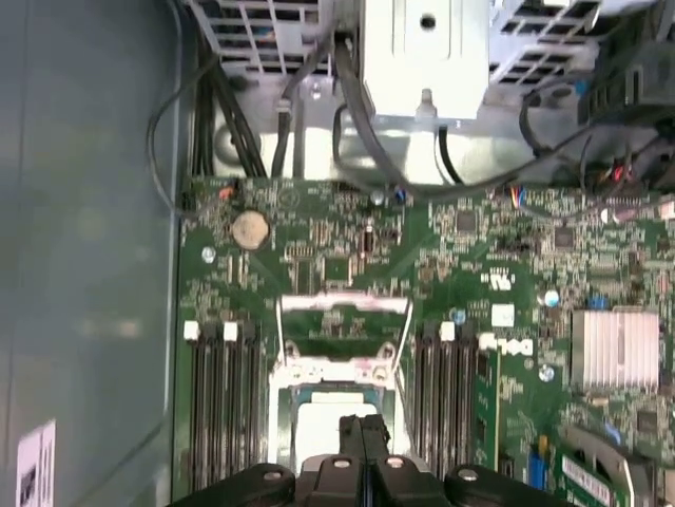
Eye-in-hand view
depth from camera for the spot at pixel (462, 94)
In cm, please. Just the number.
15.9
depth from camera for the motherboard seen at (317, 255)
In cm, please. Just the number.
23.7
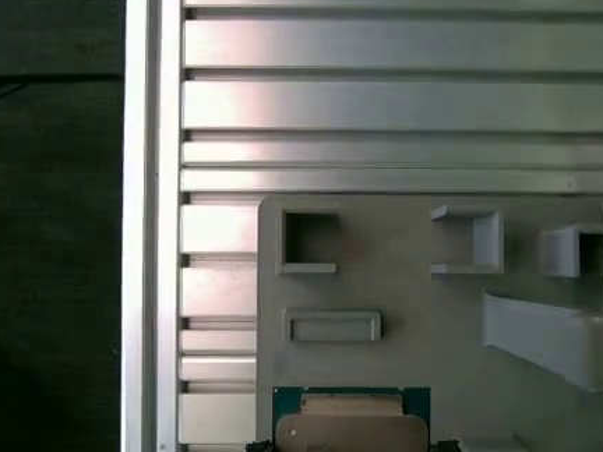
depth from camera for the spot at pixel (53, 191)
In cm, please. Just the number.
121.3
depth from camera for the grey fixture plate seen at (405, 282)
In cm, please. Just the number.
34.3
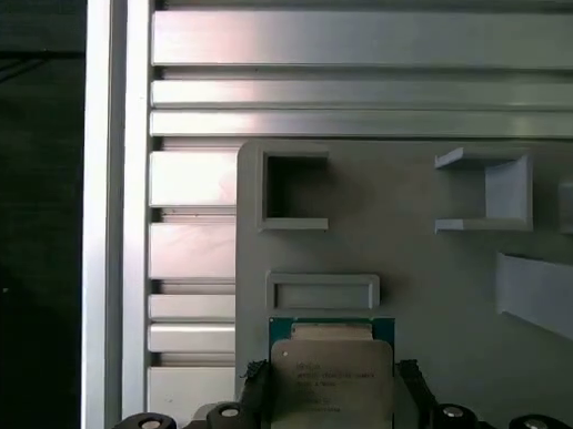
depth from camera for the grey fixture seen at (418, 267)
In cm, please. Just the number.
23.6
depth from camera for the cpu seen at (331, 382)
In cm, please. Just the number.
15.1
